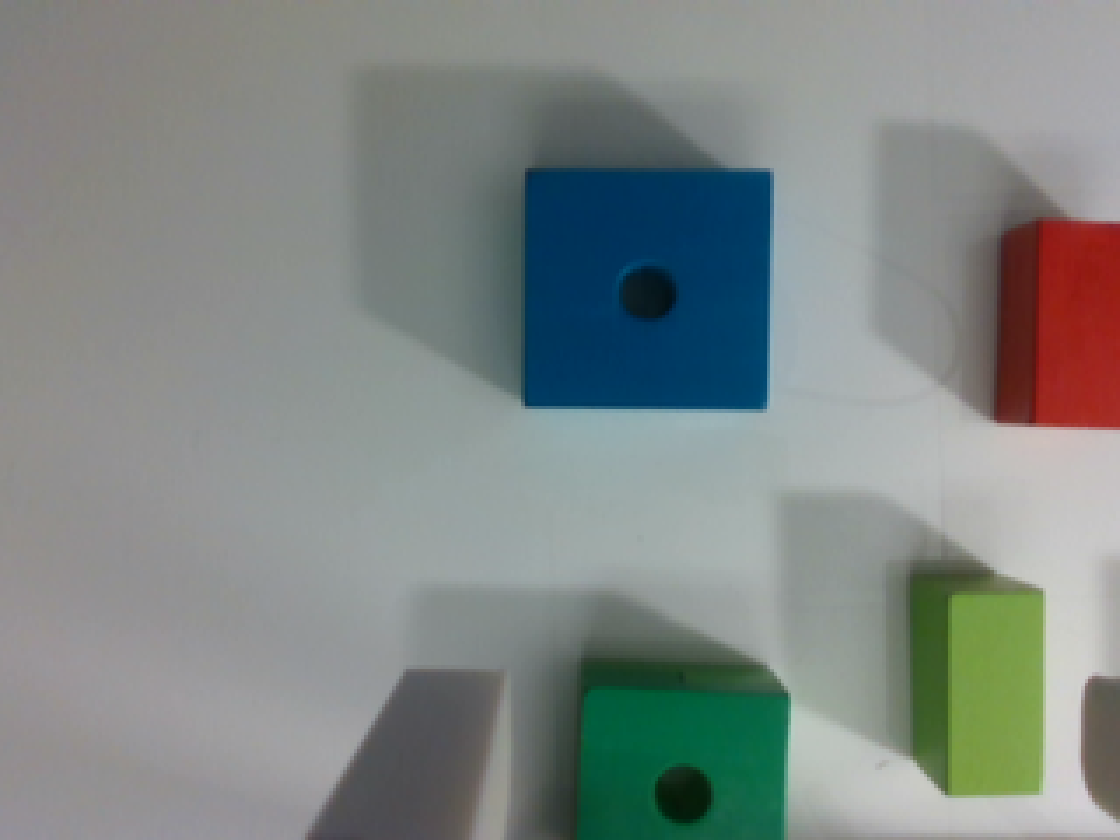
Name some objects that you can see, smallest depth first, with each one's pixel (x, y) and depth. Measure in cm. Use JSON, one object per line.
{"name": "red block", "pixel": [1058, 337], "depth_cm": 30.7}
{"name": "green block", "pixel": [974, 638], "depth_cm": 30.9}
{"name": "green block", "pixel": [666, 750], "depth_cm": 30.9}
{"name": "blue block", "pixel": [642, 288], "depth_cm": 31.7}

